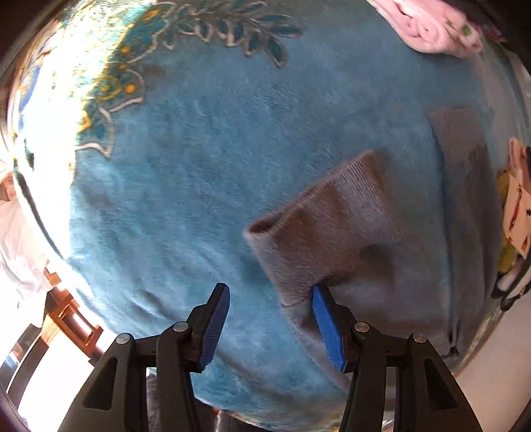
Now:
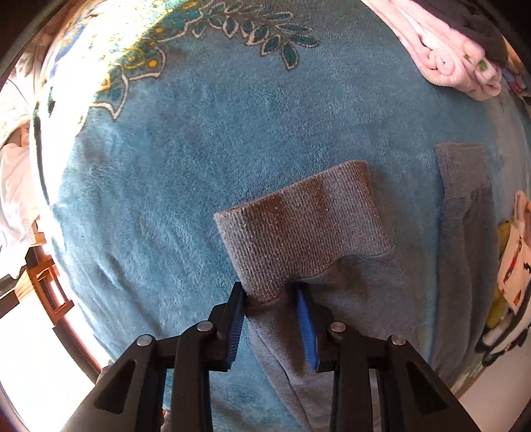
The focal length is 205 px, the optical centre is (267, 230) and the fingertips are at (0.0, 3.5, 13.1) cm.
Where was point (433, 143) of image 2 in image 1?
[427, 112]
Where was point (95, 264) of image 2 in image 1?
[130, 302]
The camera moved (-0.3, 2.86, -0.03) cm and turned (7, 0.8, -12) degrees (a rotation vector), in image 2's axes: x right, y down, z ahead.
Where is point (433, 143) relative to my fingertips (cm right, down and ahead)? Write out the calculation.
In image 1: (427, 112)
Lens distortion: too large to triangulate
Estimated depth ~ 14.7 cm
Right of the camera ~ 17.5 cm
Down from the camera ~ -9.1 cm
From the fingertips = (right, down, depth) - fingertips = (17.5, -9.1, 14.7) - (0.0, 3.5, 13.1) = (17.5, -12.6, 1.6) cm
Between the fingers? no
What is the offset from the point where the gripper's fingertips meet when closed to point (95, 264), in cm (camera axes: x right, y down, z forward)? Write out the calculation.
In image 1: (130, 302)
Lens distortion: too large to triangulate
Estimated depth ~ 13.7 cm
Right of the camera ~ -15.9 cm
Down from the camera ~ 3.1 cm
From the fingertips = (right, down, depth) - fingertips = (-15.9, 3.1, 13.7) - (0.0, 3.5, 13.1) = (-15.9, -0.4, 0.6) cm
Between the fingers? no
